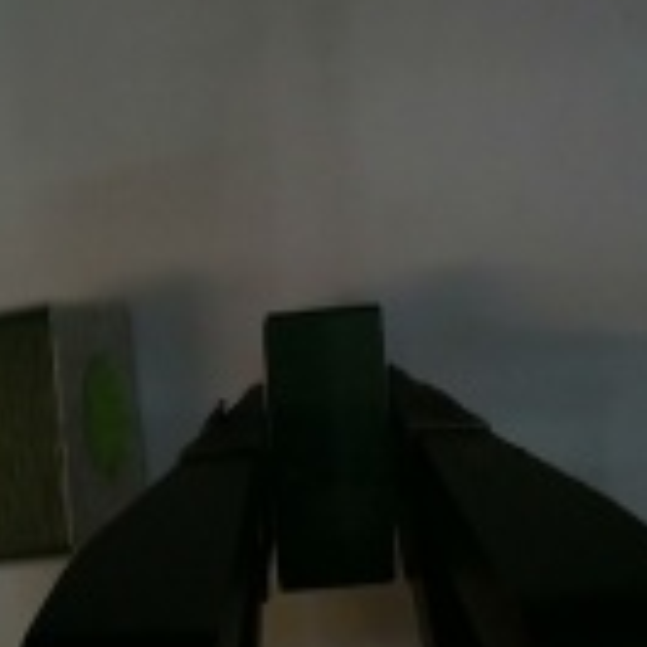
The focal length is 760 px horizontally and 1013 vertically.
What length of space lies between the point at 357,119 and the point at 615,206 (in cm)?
6.2

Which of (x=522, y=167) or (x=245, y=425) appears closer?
(x=245, y=425)

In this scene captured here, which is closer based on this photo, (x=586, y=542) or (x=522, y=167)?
(x=586, y=542)

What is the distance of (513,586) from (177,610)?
0.114ft

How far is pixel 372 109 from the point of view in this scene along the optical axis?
0.19 meters

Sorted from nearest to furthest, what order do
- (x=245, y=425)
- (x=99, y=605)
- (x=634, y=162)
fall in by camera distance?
(x=99, y=605) → (x=245, y=425) → (x=634, y=162)

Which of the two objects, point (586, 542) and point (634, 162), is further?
point (634, 162)

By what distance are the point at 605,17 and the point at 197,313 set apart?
4.37 inches

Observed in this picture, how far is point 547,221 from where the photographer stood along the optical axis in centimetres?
18.1

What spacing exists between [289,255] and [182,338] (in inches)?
1.24

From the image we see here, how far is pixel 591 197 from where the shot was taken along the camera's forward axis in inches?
7.06

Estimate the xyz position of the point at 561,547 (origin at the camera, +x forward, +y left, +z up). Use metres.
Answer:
(0.085, -0.026, -0.019)

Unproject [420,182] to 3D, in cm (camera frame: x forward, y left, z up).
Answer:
(18.6, -2.3, 2.6)

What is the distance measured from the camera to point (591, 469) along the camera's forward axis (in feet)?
0.59

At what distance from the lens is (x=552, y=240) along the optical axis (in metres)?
0.18

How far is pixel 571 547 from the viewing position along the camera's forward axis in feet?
0.28

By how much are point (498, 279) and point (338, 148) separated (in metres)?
0.05

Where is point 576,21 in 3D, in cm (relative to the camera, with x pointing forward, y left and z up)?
(18.0, -5.9, 5.3)

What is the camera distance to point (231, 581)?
0.08 metres

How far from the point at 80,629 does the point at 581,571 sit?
0.169 ft

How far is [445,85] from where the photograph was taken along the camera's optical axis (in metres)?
0.18

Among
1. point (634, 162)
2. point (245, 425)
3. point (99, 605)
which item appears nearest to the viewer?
point (99, 605)

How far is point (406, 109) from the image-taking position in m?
0.19
